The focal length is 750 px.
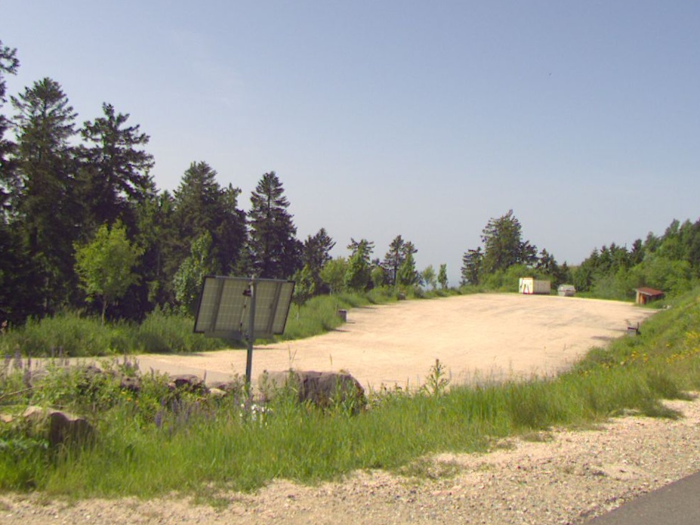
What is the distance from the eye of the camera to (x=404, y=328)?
56381mm

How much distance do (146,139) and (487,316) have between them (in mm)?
35949

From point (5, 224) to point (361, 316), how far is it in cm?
2959

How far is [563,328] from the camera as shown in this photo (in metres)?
65.1

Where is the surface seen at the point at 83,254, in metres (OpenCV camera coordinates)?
(-11.18, -0.29, 30.49)

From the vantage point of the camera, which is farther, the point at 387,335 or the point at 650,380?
the point at 387,335

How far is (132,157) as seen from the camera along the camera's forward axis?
215 feet

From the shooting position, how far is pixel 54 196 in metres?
62.7

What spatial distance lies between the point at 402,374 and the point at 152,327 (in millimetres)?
10860

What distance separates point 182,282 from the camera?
37.1 metres

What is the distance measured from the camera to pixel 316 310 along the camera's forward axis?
5698 cm

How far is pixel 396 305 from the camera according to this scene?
257ft

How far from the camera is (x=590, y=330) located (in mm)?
65360

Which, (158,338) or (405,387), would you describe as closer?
(405,387)

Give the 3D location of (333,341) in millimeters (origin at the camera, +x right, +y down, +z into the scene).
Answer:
(-1068, 4546, 44817)

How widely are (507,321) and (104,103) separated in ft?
134

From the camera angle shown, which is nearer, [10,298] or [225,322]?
[225,322]

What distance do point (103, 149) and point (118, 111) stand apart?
13.2 feet

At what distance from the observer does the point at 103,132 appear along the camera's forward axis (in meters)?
66.1

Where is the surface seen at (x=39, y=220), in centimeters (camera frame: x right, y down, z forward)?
(-2620, -334, 6093)

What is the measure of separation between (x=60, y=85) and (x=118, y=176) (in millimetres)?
9992

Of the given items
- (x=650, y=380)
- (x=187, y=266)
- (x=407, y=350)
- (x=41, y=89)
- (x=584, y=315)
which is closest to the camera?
(x=650, y=380)

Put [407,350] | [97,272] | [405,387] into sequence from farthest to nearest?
[407,350]
[97,272]
[405,387]
